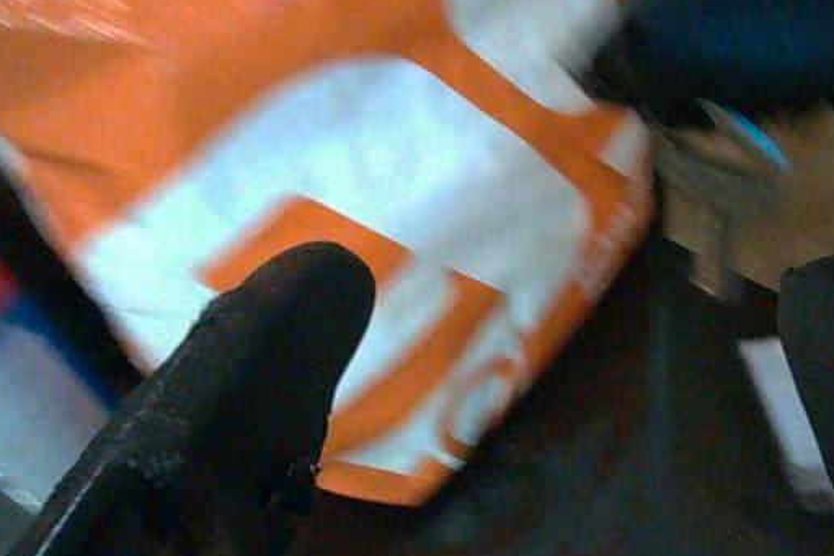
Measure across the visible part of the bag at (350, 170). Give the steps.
Real size ≈ 33.4 cm
Opposite edges: (5, 170), (648, 170)
Size in pixels = 648 - 5 = 643 px
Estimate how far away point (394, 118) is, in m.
0.272
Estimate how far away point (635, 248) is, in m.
0.462
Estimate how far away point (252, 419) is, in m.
0.066
